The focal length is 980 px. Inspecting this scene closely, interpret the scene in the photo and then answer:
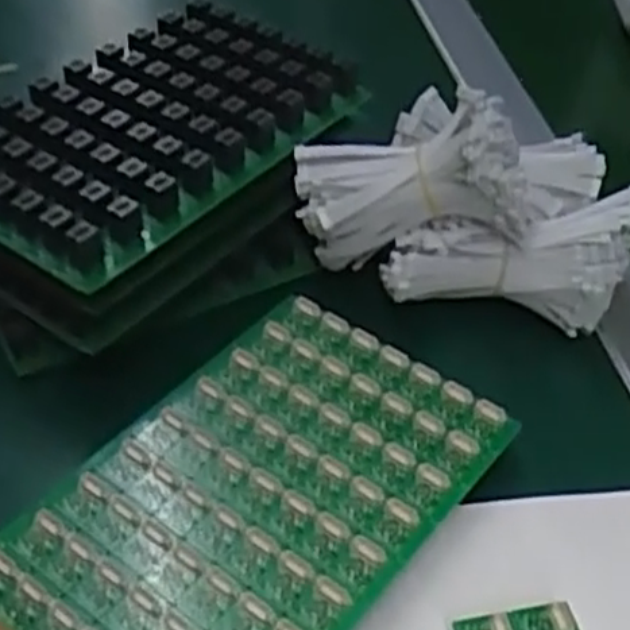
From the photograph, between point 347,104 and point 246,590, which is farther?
point 347,104

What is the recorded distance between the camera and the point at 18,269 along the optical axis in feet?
1.335

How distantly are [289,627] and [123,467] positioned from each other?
9.5cm

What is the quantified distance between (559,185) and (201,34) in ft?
0.630

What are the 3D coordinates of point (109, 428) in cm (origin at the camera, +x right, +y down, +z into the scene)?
(-8.4, 4.6, 40.0)

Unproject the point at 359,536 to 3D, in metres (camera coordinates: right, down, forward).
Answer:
(0.016, 0.081, 0.355)

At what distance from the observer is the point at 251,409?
397mm

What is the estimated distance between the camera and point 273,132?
0.444 meters

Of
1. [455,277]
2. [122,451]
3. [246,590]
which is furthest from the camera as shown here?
[455,277]

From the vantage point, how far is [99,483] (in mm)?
372

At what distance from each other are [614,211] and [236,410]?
0.638ft

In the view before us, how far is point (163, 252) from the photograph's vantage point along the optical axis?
413mm

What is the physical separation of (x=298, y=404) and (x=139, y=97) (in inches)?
6.37

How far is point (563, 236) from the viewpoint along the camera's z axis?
44.3cm

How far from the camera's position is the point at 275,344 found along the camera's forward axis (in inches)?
16.67

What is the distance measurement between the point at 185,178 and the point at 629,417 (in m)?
0.226

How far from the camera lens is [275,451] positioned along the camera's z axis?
381 millimetres

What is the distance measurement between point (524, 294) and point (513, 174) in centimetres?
5.6

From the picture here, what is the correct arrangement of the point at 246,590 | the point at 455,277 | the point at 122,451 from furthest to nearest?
1. the point at 455,277
2. the point at 122,451
3. the point at 246,590

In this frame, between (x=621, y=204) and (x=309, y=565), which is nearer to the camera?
(x=309, y=565)

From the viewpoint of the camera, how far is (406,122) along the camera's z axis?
499mm

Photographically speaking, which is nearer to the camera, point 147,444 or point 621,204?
point 147,444

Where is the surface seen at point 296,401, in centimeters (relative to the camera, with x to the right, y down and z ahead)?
(-0.8, 3.5, 40.2)
